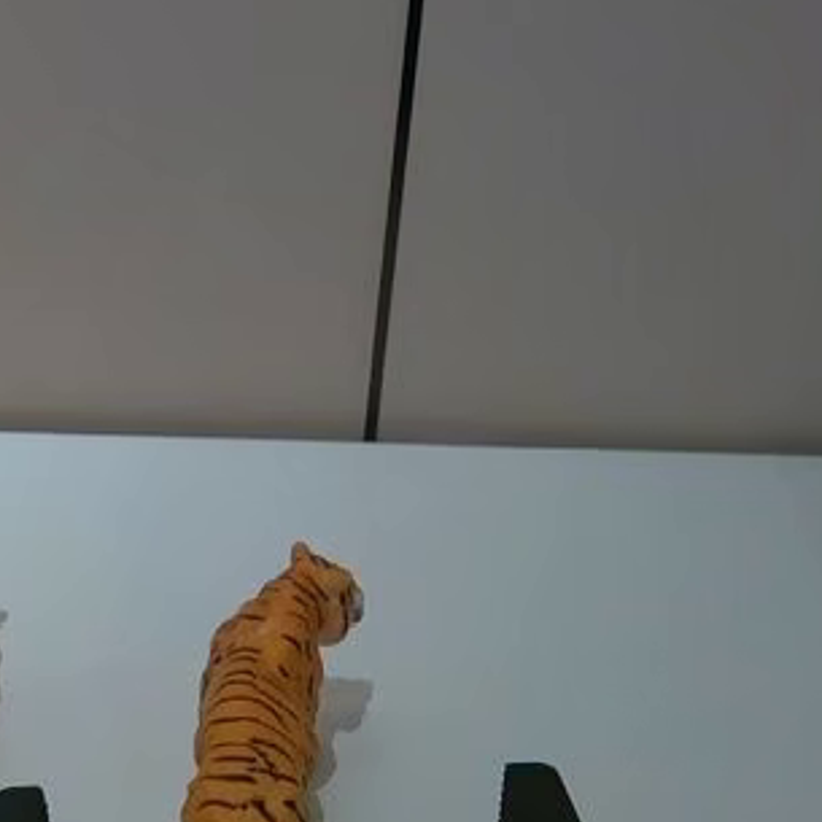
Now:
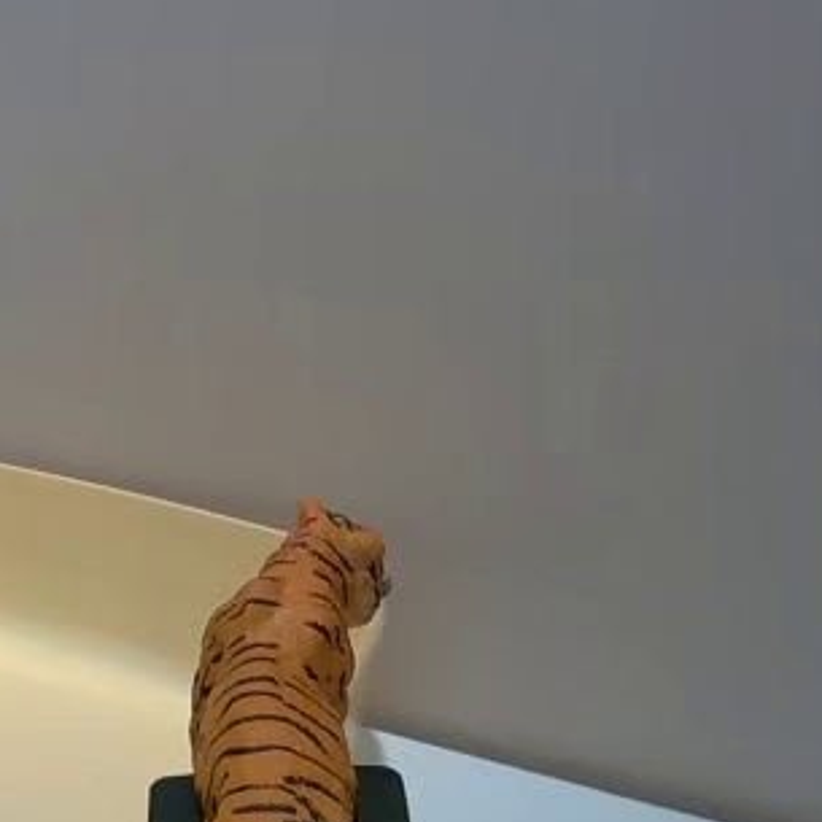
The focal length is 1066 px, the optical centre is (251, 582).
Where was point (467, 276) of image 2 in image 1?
out of view
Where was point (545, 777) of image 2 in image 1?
[3, 425]
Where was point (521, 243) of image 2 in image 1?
out of view
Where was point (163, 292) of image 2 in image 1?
out of view
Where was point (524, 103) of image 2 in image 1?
out of view
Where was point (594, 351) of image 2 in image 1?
out of view
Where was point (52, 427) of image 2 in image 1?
out of view
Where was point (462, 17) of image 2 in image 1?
out of view
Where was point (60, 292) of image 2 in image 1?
out of view
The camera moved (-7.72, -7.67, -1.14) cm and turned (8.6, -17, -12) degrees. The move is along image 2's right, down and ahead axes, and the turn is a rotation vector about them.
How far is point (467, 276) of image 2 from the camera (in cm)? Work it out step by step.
Match in image 1: out of view, so can't triangulate
Depth by eye ≈ 31.7 cm
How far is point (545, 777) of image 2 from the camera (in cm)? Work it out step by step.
Match in image 1: (3, 425)
Lens distortion: small
Without the rotation = (3, 425) rotated by (-8.6, 17, 12) degrees = (343, 574)
Shift in y = 574 - 777 = -203 px
Pixels from centre = 574 - 582 = -8 px
Depth = (focal length · move down - pixels from centre · move ahead) / shift = (1066 · (-7.67) - (-8) · (-1.14)) / (-203) = (-8176.22 - 9.12) / (-203) = -8185.34 / (-203) = 40.3 cm
